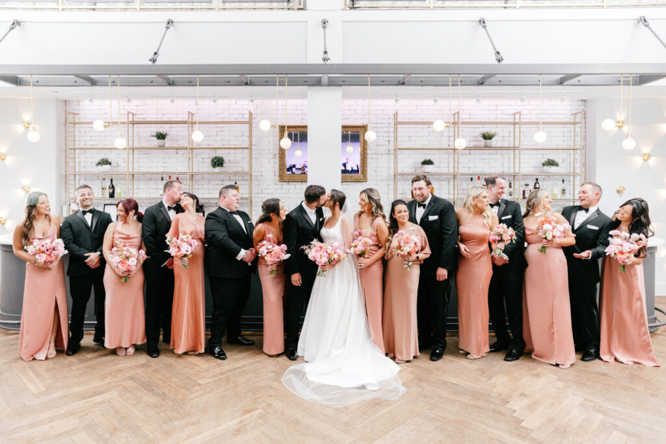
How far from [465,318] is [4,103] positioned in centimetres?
870

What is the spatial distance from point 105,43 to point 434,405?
258 inches

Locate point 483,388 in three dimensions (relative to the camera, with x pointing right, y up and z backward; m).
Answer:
(1.31, -1.45, -3.52)

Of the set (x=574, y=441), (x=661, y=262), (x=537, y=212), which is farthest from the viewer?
(x=661, y=262)

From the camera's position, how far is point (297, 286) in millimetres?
4266

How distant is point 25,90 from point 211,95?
321cm

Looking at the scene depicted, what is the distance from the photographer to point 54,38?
605 cm

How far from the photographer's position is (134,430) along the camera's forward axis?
2867 mm

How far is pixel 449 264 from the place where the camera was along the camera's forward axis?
4.11 m

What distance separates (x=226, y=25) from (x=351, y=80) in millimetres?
2123

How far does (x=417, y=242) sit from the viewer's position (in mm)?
3869

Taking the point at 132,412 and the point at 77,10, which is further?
the point at 77,10

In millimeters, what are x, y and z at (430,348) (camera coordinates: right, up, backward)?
(1088, -1410, -4484)

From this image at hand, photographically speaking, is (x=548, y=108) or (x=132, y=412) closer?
(x=132, y=412)

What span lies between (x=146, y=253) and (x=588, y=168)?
25.0 feet

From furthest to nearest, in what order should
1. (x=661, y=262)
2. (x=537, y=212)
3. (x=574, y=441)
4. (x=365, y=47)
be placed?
(x=661, y=262)
(x=365, y=47)
(x=537, y=212)
(x=574, y=441)

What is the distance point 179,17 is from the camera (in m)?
5.97

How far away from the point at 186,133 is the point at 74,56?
89.6 inches

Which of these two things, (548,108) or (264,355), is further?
(548,108)

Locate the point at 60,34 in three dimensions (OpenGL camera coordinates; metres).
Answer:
(-4.08, 2.81, -6.05)

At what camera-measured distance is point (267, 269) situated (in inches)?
166

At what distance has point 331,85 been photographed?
18.4 ft

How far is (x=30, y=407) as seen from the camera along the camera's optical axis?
10.4 ft
